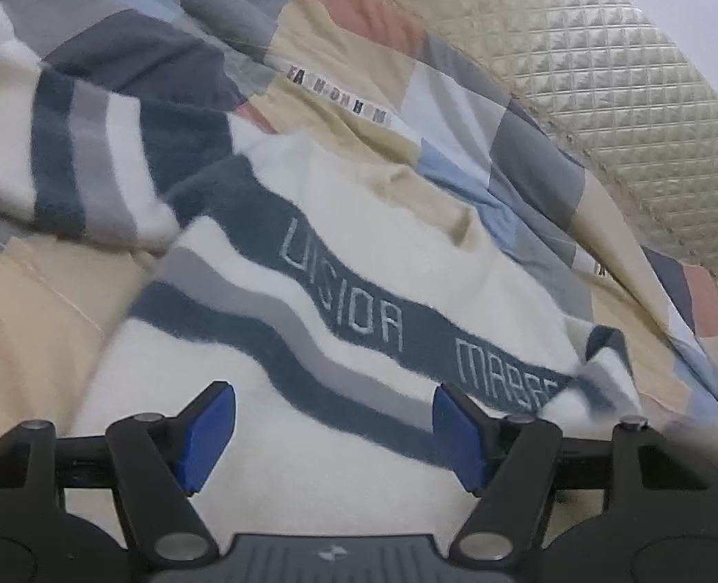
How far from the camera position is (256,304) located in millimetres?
315

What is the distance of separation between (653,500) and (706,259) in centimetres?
161.3

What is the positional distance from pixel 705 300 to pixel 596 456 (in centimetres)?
125.2

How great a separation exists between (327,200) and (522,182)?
0.43 meters

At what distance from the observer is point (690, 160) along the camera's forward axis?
1.15 metres

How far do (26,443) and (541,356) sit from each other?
53.9 cm

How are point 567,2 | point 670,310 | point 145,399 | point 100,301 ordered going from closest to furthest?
1. point 145,399
2. point 100,301
3. point 670,310
4. point 567,2

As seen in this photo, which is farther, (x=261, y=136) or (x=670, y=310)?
(x=670, y=310)

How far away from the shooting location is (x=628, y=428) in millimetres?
92

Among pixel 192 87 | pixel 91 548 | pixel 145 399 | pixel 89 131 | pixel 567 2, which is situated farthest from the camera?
pixel 567 2

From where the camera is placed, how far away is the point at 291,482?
253 mm

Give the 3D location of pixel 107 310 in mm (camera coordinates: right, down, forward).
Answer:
(-155, 13, 291)

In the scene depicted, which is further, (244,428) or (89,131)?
(89,131)

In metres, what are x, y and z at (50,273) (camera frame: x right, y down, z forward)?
(-0.189, -0.010, 0.275)

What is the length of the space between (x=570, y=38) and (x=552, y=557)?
49.56 inches

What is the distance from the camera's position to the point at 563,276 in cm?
73.9

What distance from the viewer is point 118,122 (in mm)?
391

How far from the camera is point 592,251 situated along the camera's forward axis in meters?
0.81

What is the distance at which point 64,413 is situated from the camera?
21.9 cm

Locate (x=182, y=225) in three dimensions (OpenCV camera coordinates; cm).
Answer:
(-12.2, -4.5, 33.9)

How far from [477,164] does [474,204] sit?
11.9cm

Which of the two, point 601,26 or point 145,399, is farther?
point 601,26

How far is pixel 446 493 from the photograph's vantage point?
31.6cm
